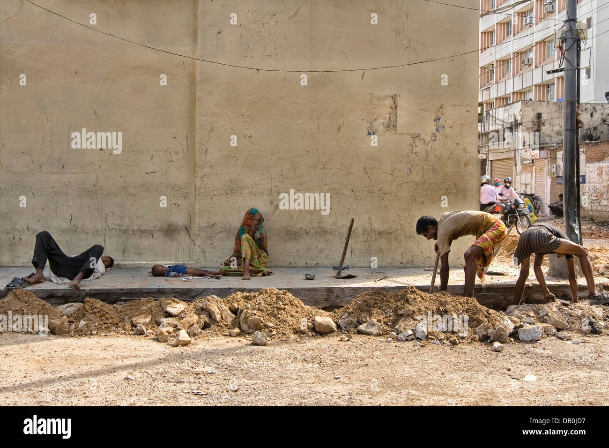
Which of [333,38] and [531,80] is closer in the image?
[333,38]

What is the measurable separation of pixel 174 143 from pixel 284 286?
3169 mm

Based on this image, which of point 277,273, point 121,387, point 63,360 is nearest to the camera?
point 121,387

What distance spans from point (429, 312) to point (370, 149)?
11.4ft

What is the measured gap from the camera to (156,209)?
8.34 m

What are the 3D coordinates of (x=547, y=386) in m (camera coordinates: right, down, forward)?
(1.86, 1.24, 4.03)

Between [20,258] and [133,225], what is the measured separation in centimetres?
181

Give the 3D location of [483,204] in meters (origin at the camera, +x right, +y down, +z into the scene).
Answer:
(4.80, -0.53, 14.12)

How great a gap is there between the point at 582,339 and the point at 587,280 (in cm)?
126

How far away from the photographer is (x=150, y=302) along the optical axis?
6.08 meters

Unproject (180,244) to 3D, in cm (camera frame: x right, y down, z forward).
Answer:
(-196, 33, 836)

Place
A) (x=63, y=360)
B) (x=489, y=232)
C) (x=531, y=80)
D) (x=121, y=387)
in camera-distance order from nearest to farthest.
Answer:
(x=121, y=387) → (x=63, y=360) → (x=489, y=232) → (x=531, y=80)

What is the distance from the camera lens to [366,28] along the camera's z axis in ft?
27.3

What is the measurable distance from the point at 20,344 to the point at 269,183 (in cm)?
422

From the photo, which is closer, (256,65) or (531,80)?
(256,65)

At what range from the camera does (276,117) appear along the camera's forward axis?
825 centimetres

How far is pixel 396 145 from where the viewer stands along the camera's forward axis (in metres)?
8.38

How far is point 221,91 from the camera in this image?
813cm

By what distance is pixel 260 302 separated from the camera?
585cm

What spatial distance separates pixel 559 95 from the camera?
30.1 metres

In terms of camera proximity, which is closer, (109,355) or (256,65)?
(109,355)

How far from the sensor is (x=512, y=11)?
34.4 meters
